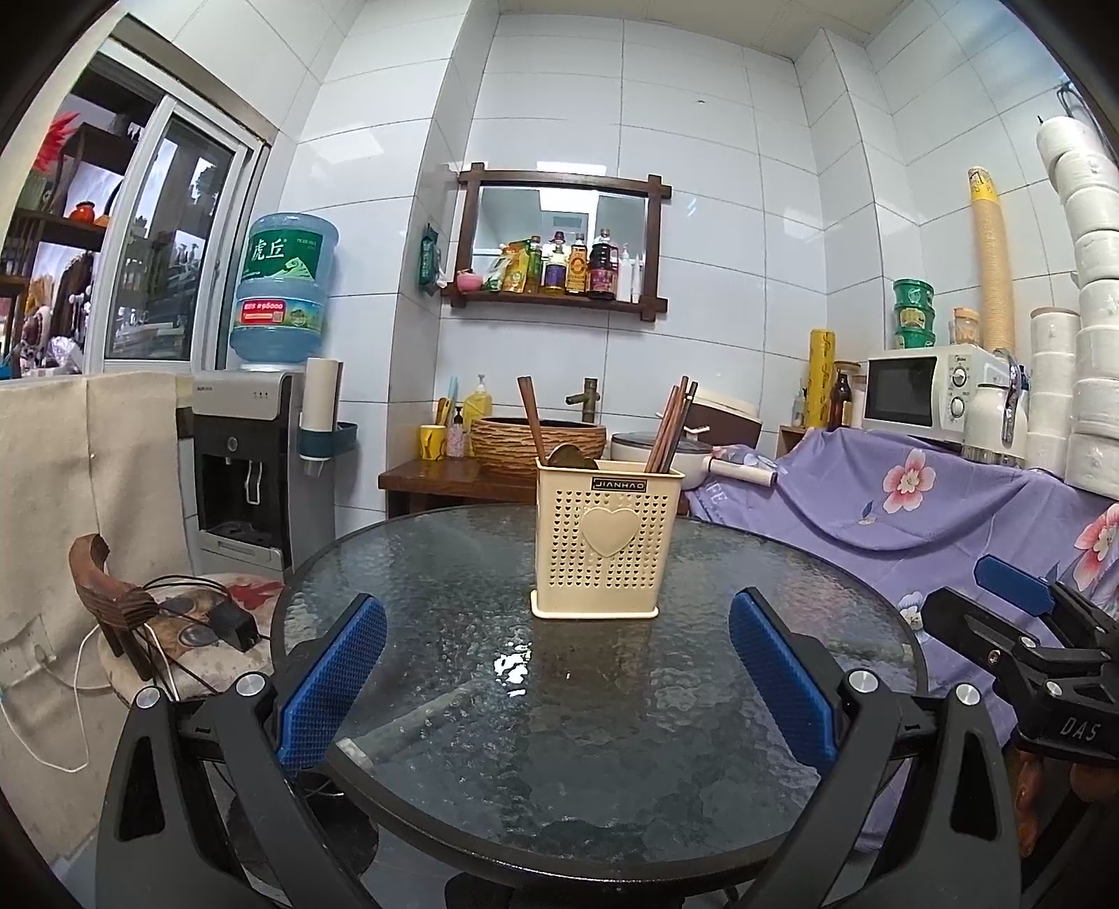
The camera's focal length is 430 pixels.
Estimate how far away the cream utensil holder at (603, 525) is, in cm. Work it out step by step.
Actual span ≈ 13.2 cm
Edge pixels: (537, 536), (669, 543)
Span in pixels = √((669 − 537)² + (543 − 536)²) = 132 px
Distance from the camera = focal length × actual span ÷ span in pixels = 430 × 13.2 ÷ 132 = 43.0 cm
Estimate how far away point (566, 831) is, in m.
0.170
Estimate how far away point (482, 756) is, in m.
0.225
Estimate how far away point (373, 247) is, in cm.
99.6
